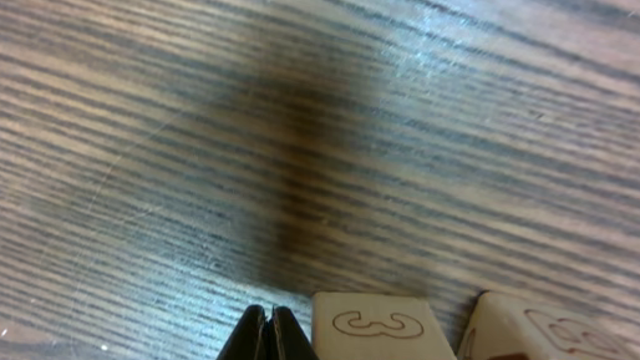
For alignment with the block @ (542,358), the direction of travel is right.
